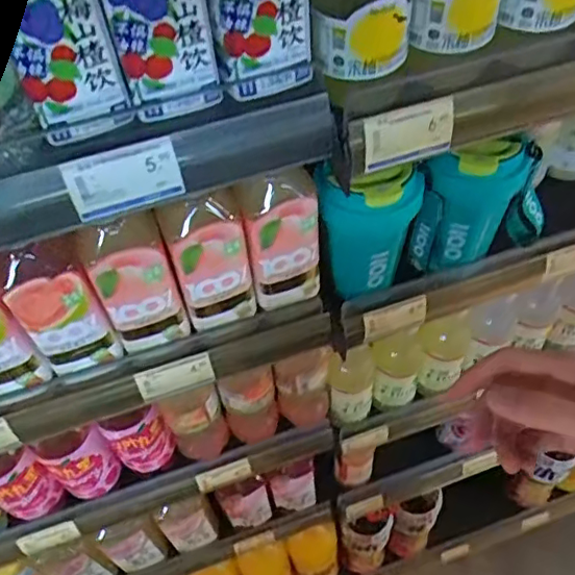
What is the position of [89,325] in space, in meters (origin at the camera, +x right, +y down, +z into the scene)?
(-0.155, 0.030, 0.478)

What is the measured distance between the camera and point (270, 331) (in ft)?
1.80

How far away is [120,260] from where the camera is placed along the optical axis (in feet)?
1.44

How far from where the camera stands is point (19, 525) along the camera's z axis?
0.68 meters

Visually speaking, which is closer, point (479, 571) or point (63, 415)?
point (63, 415)

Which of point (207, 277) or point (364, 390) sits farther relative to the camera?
point (364, 390)

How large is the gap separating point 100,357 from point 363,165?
0.878 feet

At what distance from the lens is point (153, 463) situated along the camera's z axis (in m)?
0.70

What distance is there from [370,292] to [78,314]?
26.1 centimetres

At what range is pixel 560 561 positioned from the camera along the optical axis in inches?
50.48

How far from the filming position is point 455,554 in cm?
132.2

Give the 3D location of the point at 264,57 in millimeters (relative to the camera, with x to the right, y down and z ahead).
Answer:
(-14, -134, 355)

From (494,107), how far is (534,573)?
46.78 inches

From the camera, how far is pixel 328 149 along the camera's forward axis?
39.8cm

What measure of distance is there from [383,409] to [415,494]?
0.33 metres

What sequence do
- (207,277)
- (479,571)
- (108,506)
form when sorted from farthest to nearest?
1. (479,571)
2. (108,506)
3. (207,277)

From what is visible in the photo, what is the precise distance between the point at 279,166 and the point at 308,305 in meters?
0.17

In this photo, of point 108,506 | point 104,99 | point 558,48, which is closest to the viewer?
point 104,99

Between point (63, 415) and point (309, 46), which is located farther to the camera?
point (63, 415)

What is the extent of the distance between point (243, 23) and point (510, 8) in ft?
0.63

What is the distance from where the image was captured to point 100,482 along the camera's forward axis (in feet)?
2.22

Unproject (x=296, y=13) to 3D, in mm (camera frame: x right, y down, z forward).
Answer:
(5, -155, 345)

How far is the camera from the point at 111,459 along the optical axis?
0.68 m
